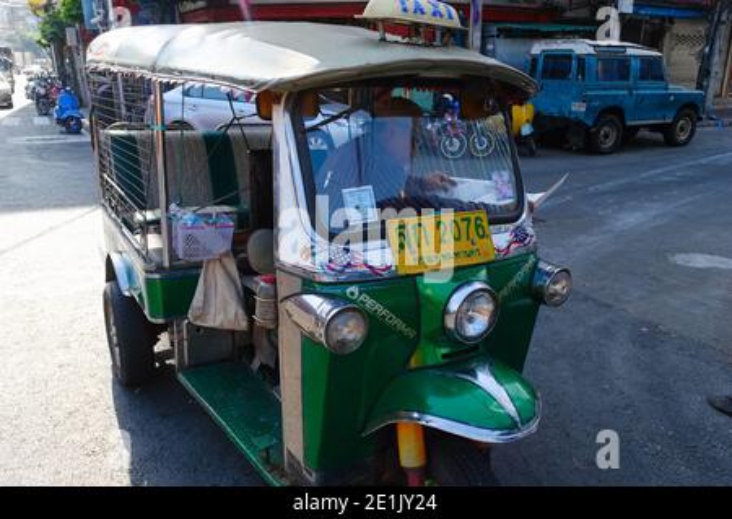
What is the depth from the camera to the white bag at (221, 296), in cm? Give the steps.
Opposite edges: (228, 252), (228, 330)
Physical size across the view ≈ 38.2 cm
Size in the image = 330 − 252 = 78 px
Focal length ≈ 650 px
Distance = focal length × physical size / size in the image = 650 × 38.2 / 78 = 318.3 cm
